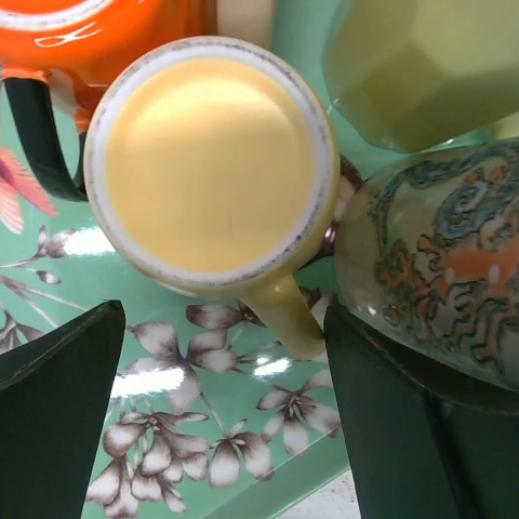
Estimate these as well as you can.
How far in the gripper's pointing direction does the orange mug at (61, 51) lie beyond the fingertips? The orange mug at (61, 51) is 3.7 cm ahead.
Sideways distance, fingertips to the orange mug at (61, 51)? Just about 4.4 cm to the left.
